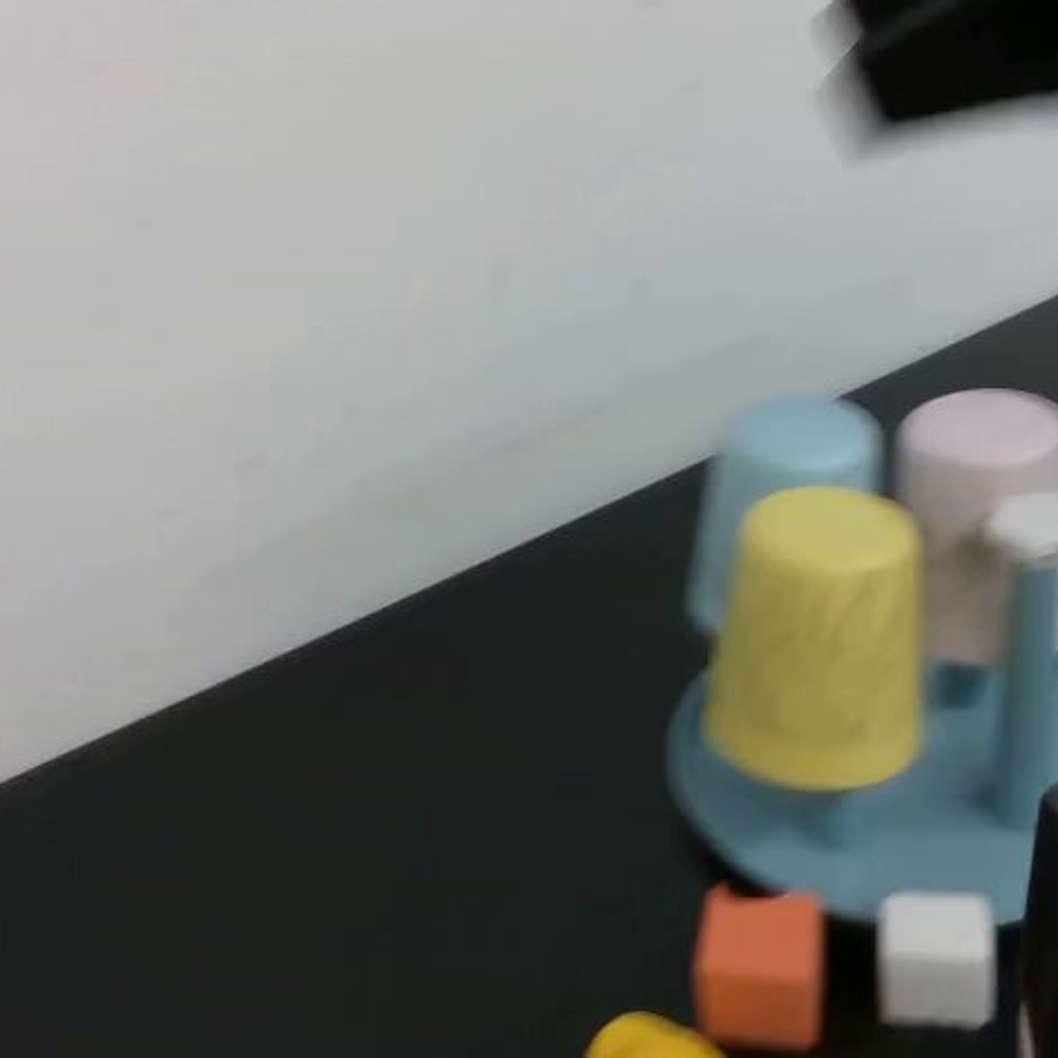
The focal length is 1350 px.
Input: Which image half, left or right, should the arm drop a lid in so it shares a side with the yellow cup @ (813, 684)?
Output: right
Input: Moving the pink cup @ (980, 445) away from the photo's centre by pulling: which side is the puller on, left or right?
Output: right
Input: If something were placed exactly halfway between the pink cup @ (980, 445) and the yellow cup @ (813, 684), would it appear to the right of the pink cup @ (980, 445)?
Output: no
